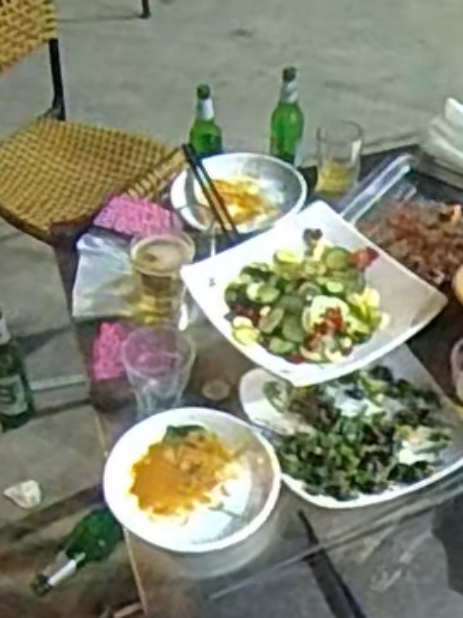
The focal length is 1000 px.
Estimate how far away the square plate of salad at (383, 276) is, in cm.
106.3
